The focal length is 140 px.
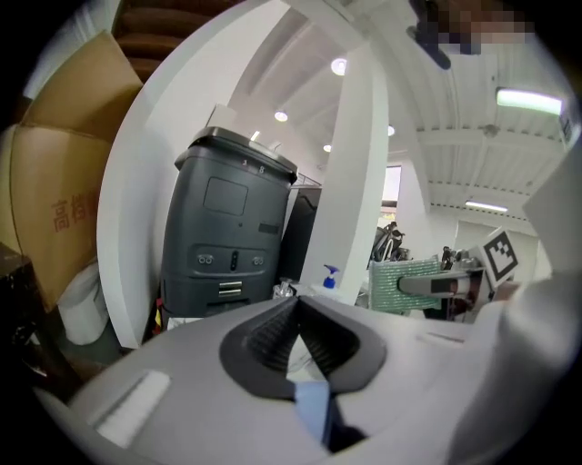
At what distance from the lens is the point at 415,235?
142.99 inches

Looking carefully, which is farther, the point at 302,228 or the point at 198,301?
the point at 302,228

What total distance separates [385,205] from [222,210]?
5.675m

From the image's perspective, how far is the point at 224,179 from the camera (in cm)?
46.2

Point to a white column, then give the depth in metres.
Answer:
(359, 173), 0.505 metres

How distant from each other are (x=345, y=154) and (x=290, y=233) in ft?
1.966

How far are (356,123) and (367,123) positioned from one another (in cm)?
6.9

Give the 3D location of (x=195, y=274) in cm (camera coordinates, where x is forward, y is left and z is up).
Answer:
(44.1, 37.5, -17.0)

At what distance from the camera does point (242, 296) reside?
1.880ft

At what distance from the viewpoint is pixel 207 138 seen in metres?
0.380

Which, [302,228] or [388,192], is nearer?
[302,228]

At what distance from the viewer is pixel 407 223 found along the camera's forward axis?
152.84 inches

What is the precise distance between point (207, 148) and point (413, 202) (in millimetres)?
5611

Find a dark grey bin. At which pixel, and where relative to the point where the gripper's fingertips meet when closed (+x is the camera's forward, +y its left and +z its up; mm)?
(227, 237), offset (396, 266, 25)

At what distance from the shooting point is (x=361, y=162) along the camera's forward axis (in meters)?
0.503

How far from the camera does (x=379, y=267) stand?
0.191 m

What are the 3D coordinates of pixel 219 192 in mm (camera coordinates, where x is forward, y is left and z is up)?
(462, 275, 139)

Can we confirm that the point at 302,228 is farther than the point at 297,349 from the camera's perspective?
Yes

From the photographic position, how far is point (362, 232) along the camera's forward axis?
520mm

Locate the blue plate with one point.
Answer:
(313, 410)
